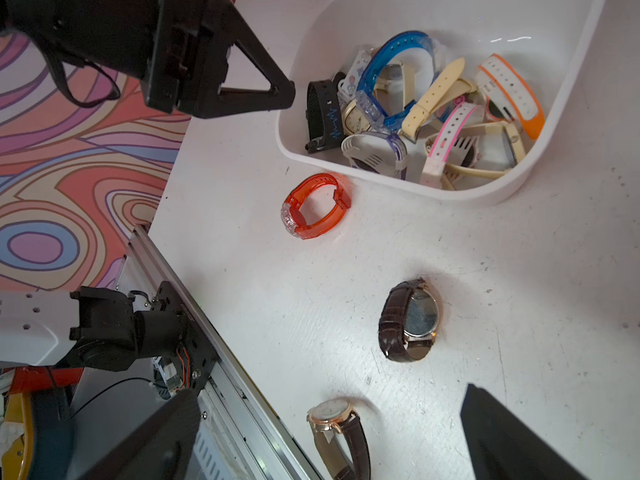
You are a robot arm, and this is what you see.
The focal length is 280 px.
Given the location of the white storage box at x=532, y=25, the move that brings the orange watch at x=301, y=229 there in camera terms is 0.199 m to the right, 0.153 m up and 0.081 m back.
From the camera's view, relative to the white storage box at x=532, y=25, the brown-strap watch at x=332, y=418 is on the left.
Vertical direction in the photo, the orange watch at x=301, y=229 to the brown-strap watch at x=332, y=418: down.
